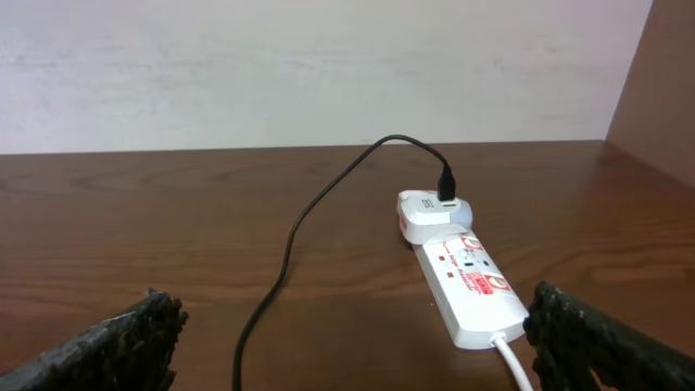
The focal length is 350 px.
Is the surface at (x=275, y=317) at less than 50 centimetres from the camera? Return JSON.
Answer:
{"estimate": true}
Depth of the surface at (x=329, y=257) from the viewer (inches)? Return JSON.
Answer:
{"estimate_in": 15}
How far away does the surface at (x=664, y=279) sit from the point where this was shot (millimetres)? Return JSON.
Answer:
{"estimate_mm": 343}
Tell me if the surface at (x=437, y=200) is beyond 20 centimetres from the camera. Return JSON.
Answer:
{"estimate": true}
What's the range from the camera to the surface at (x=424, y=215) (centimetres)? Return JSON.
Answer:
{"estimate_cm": 34}
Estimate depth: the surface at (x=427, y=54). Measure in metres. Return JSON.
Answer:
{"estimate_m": 0.57}
